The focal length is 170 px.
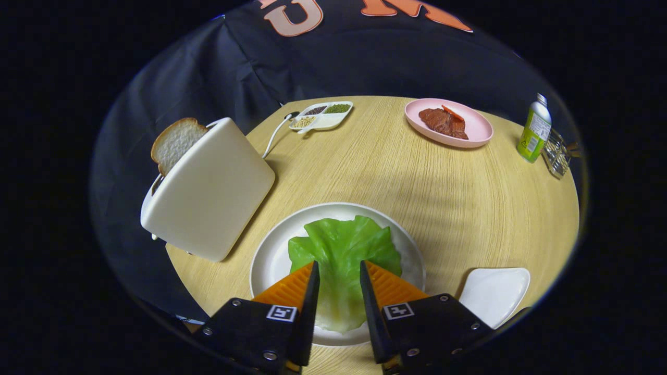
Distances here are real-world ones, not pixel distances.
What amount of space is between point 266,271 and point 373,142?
1.002 ft

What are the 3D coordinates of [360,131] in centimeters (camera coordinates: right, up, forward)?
(4.9, 15.7, 34.8)

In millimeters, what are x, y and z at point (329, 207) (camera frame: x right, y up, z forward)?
(-11, -19, 213)

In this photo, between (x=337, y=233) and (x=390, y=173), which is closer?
(x=337, y=233)

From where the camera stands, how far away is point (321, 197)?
0.860 feet

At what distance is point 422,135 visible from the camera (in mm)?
292

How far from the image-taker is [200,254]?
175mm

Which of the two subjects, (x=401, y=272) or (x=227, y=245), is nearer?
(x=401, y=272)

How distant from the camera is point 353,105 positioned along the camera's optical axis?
412mm

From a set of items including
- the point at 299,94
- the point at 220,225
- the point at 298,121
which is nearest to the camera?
the point at 220,225

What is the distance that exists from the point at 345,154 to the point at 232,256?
0.290m

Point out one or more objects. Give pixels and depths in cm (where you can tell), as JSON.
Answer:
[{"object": "white plate", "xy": [271, 260], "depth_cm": 19.2}, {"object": "wooden worktop", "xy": [417, 187], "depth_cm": 22.8}, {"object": "green bottle", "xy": [534, 130]}]

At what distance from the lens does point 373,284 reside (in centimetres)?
10.0

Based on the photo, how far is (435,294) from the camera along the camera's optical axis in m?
0.135

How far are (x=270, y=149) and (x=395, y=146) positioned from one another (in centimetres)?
29.8

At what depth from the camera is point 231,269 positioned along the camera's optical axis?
0.704ft

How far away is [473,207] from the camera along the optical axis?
0.182 m

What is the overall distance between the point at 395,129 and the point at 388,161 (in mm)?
109
